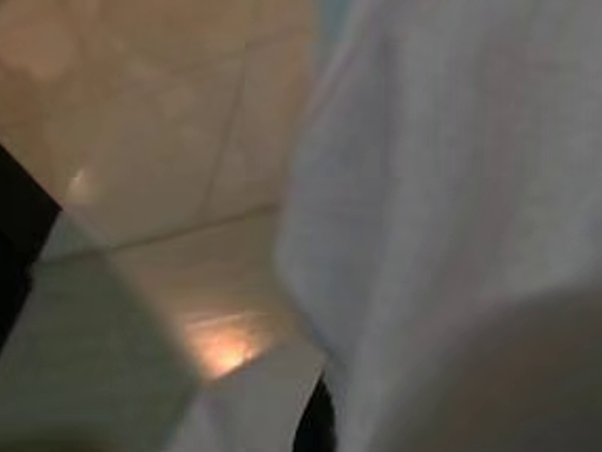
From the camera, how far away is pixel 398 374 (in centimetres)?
7.4

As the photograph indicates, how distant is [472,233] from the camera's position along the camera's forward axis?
0.09 metres

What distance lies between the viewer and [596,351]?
0.246 feet

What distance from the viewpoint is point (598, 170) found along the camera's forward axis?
88 millimetres

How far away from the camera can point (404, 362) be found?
0.07m

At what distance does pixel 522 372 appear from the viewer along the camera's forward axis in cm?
7.3

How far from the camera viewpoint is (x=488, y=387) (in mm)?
72

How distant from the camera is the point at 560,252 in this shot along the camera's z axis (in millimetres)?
81

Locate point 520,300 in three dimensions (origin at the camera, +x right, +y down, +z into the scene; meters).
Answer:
(0.020, 0.007, 0.076)

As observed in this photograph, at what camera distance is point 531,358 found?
7.4 cm
